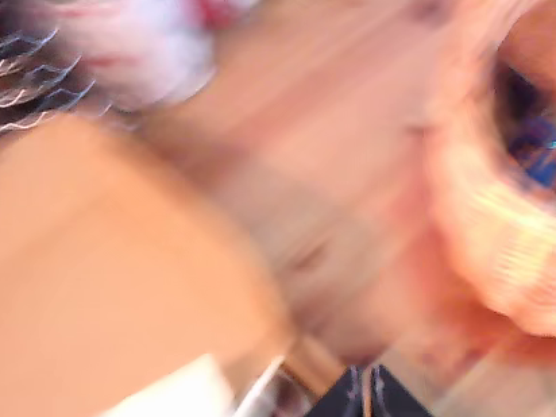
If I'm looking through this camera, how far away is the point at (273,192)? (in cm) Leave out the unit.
48.0

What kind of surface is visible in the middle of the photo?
A brown wooden-looking surface

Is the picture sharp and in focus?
No, it's very blurry.

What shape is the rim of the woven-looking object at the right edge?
Its rim looks curved and rounded.

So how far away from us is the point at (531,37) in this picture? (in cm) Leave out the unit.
41.0

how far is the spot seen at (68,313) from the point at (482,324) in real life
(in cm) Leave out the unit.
26.5

